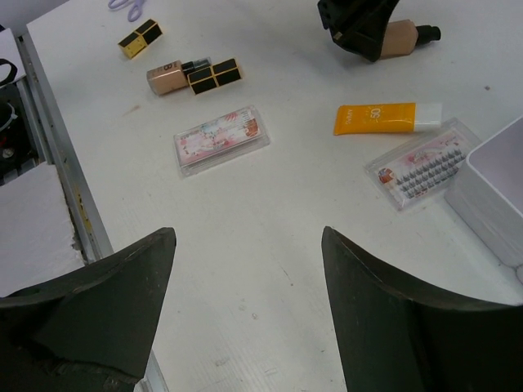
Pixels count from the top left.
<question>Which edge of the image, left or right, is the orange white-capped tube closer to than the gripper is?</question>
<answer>right</answer>
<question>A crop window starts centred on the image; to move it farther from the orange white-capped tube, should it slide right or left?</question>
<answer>left</answer>
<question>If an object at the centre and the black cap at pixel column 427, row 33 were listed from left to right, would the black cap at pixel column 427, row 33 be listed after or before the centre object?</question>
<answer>after</answer>
